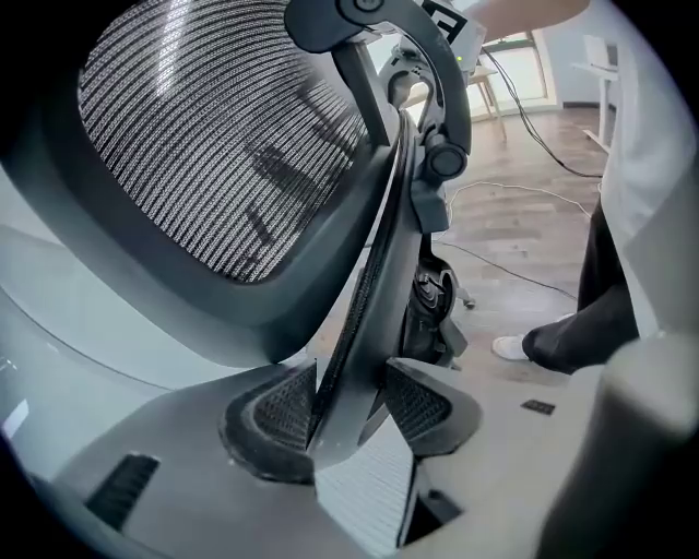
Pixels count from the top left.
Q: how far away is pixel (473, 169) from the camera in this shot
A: roughly 121.0 cm
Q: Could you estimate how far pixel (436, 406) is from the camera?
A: roughly 5.1 cm
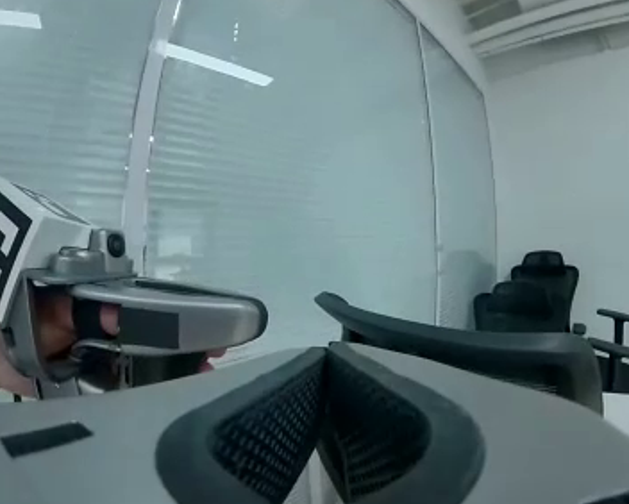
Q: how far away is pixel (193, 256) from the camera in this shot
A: roughly 52.7 cm
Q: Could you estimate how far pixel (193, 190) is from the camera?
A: roughly 51.7 cm
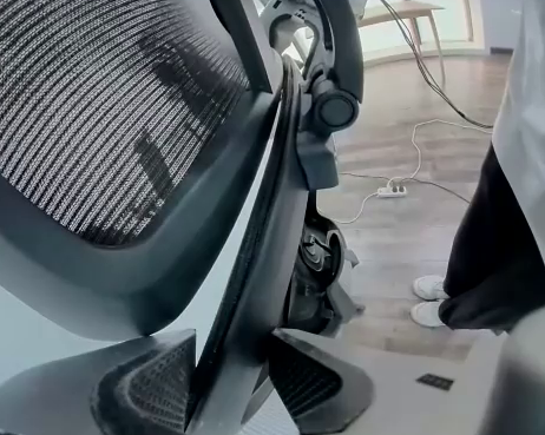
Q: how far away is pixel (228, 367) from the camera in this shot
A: roughly 6.4 cm
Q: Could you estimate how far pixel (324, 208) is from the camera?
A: roughly 127.7 cm
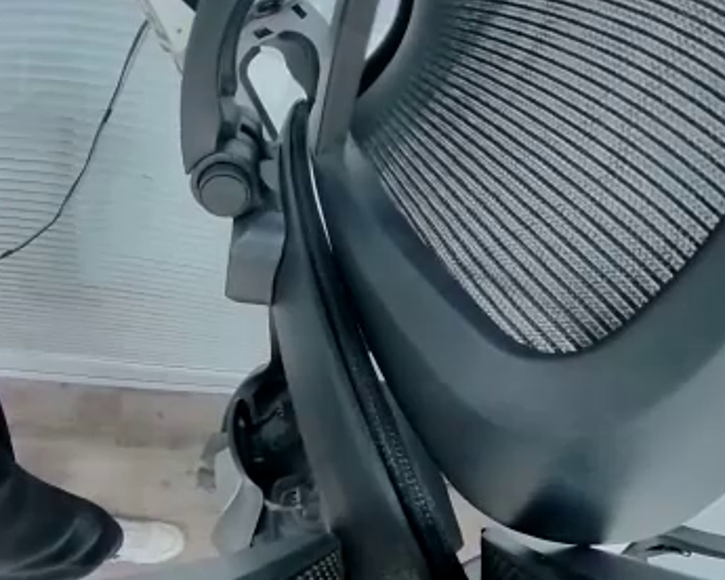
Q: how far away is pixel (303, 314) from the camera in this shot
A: roughly 10.8 cm
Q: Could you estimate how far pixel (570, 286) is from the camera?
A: roughly 6.7 cm
